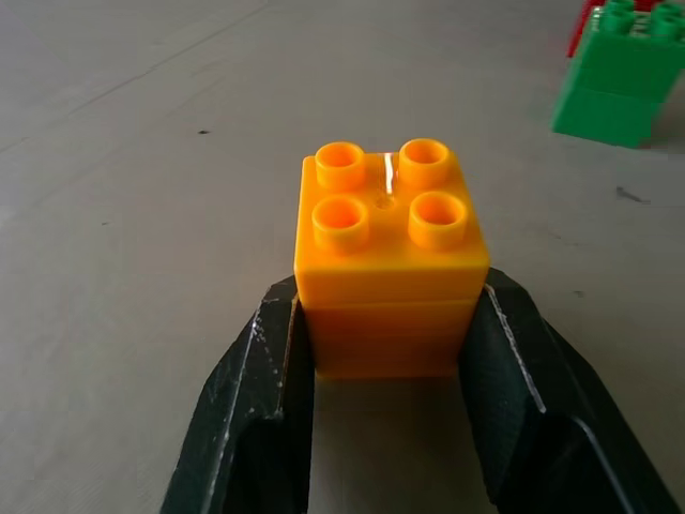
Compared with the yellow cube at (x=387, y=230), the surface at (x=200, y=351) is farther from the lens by 2 centimetres.
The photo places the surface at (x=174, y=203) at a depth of 14 centimetres.
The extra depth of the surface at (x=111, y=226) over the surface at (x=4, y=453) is 5 centimetres.
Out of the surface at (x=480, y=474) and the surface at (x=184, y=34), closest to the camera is the surface at (x=480, y=474).
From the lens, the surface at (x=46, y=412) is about 9 centimetres away.
